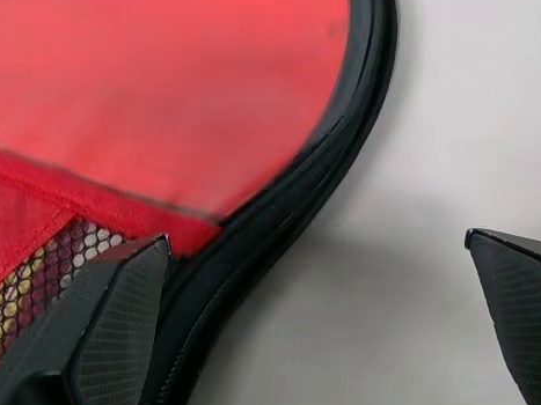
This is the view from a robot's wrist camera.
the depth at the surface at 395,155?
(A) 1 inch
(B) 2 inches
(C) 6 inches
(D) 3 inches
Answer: C
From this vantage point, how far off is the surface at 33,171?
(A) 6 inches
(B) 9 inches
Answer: A
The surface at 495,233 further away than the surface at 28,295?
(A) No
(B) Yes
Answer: A
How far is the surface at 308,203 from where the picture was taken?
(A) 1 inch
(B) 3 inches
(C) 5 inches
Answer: C
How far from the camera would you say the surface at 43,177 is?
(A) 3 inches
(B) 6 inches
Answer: B
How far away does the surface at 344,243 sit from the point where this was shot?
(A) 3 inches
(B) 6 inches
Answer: B
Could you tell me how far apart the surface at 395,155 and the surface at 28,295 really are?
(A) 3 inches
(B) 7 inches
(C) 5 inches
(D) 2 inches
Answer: C
